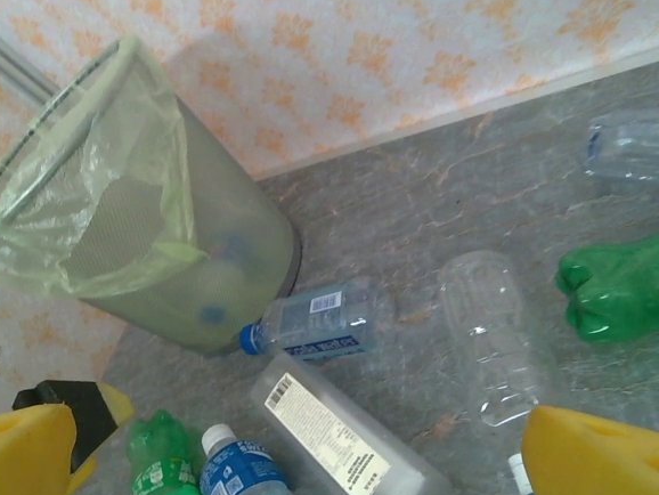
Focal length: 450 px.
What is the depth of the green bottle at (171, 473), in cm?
42.0
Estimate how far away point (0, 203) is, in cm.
32.1
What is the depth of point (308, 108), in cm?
61.8
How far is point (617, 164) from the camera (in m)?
0.360
